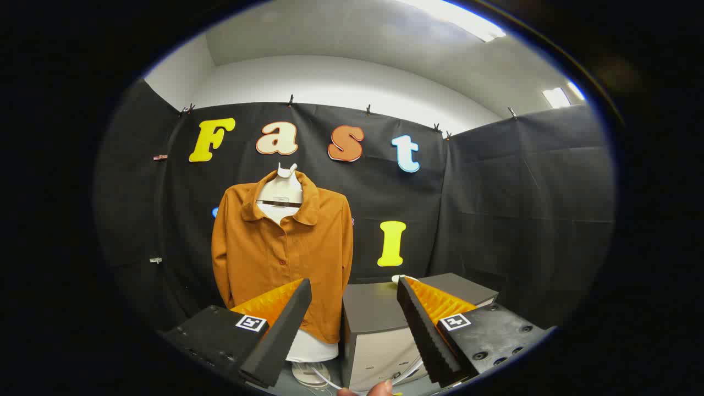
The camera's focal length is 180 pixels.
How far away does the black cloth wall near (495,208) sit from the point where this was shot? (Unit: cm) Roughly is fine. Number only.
76
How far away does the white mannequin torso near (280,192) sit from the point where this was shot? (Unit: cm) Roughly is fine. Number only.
48
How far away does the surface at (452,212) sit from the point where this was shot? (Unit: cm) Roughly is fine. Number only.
102
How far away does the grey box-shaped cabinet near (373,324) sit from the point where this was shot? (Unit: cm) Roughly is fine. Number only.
35
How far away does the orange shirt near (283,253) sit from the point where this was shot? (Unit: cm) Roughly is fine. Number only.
45
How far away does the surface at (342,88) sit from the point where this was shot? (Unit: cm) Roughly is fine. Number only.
104
